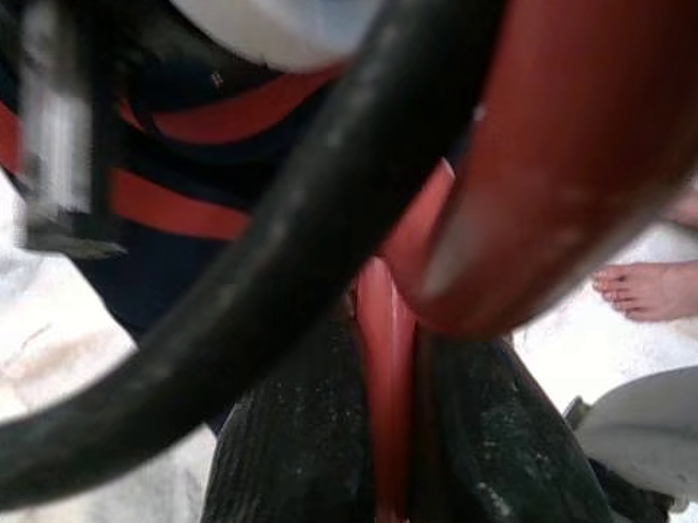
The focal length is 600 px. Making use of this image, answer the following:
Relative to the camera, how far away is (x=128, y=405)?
0.07m

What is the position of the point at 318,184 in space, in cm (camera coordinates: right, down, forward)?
(-0.3, -0.8, 6.1)

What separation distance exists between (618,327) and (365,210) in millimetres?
921

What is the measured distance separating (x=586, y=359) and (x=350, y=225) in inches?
35.01

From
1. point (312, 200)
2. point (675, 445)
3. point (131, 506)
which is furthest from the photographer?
point (131, 506)

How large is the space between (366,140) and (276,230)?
0.043 feet

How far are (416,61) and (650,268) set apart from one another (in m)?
0.94

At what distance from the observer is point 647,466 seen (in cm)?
40.7

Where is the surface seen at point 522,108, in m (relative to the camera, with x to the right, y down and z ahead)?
(0.018, -0.016, 0.061)

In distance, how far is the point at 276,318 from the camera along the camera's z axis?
0.06 metres

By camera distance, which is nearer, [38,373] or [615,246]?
[615,246]

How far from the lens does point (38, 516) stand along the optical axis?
829 millimetres

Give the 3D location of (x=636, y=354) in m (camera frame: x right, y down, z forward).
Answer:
(0.414, 0.135, 0.868)

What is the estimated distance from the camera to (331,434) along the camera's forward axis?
61 mm

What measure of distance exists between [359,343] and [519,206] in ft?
0.08

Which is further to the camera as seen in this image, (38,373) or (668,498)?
(38,373)

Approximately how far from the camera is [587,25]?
0.05 meters

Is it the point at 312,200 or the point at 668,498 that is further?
the point at 668,498

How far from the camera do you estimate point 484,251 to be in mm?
76

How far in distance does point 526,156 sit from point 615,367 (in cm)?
89.1

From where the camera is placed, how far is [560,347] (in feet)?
2.88

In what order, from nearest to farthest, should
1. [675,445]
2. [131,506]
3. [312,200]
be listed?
[312,200]
[675,445]
[131,506]

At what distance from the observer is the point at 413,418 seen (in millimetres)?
72
